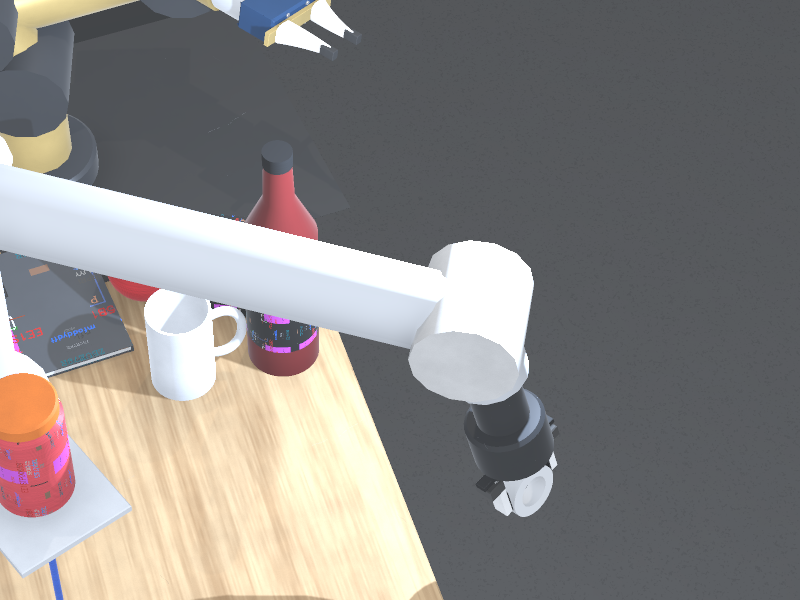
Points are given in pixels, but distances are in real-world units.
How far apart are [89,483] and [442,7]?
2222 mm

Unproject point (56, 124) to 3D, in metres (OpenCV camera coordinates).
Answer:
(-0.371, -0.189, 2.238)

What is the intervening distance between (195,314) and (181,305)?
0.018 metres

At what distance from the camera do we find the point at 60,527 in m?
1.716

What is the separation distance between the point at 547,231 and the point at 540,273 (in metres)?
0.095

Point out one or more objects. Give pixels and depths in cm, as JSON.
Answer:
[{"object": "mug", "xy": [185, 343], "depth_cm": 209.2}]

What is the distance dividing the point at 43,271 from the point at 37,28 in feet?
0.862

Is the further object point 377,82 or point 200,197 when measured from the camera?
point 377,82

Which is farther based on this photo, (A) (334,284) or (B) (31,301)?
(B) (31,301)

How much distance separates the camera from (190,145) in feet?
7.876

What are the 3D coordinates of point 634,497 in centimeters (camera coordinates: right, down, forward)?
(35.4, 29.8, 313.1)

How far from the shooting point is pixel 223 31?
252.6 cm

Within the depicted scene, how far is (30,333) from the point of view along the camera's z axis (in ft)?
7.230

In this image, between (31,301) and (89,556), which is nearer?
(89,556)

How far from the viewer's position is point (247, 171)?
2376mm

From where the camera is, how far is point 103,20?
2776 mm

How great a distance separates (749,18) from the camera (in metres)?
3.828

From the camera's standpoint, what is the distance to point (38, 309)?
2225 millimetres
